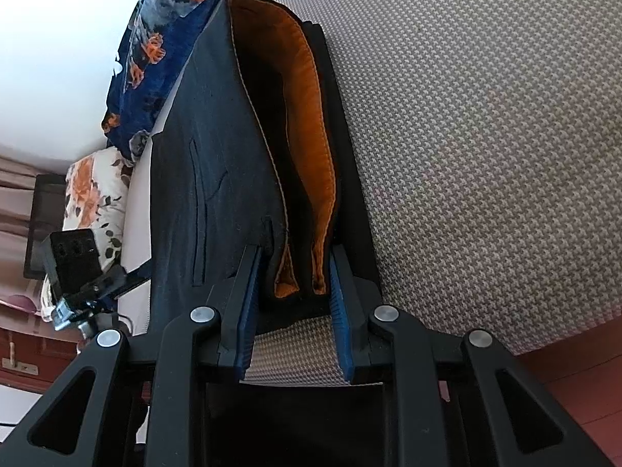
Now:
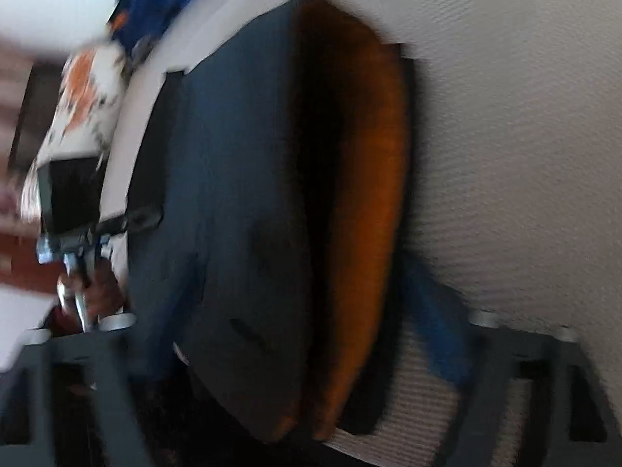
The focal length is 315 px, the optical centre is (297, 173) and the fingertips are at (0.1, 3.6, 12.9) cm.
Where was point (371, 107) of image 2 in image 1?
[293, 62]
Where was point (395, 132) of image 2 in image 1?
[311, 72]
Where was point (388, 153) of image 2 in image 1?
[310, 89]
